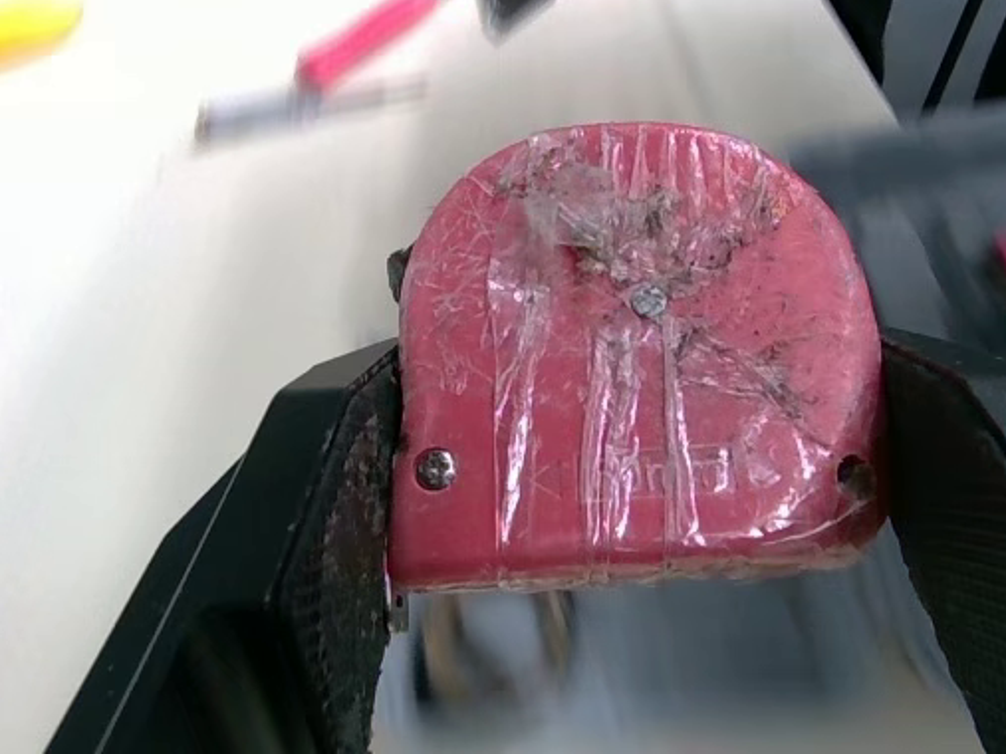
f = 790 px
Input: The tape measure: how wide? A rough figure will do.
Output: 6 cm
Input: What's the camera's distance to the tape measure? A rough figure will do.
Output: 9 cm
